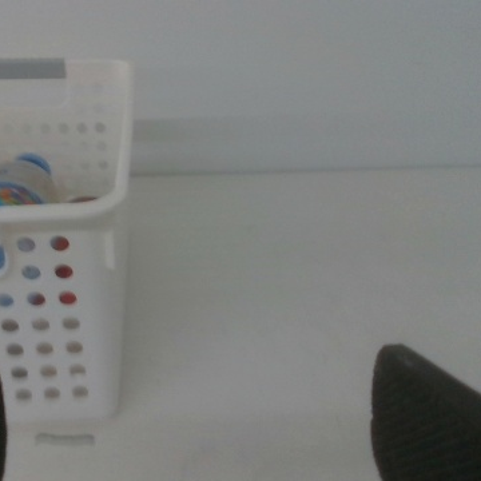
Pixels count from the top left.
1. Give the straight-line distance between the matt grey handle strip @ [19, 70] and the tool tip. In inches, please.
16.3 inches away.
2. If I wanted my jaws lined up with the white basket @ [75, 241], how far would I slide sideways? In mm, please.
Probably 45 millimetres left.
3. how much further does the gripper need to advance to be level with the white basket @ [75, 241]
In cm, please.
Close to 14.7 centimetres.
